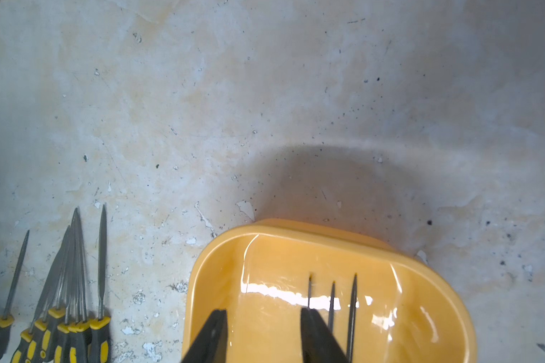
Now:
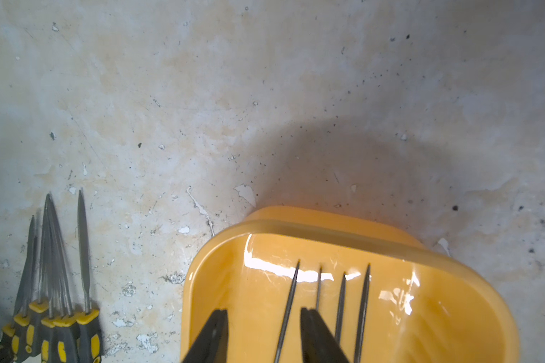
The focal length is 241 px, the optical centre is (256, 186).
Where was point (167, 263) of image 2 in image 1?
[175, 273]
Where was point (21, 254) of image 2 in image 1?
[47, 262]
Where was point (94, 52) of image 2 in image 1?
[125, 91]
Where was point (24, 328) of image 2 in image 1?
[41, 333]
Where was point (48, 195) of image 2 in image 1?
[76, 209]
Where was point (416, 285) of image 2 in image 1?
[399, 292]
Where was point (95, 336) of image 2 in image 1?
[105, 343]
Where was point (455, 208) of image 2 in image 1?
[430, 222]
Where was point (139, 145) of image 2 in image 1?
[157, 166]
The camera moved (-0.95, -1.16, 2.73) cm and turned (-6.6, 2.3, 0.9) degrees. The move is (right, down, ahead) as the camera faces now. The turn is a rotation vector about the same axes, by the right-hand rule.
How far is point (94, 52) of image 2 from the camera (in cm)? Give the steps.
In image 1: (125, 91)
Lens distortion: small, but non-square pixels can throw off triangulation
Depth by eye ≈ 18.7 cm
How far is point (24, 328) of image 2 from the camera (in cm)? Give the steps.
In image 1: (41, 333)
Lens distortion: small, but non-square pixels can throw off triangulation
Depth by eye ≈ 25.0 cm
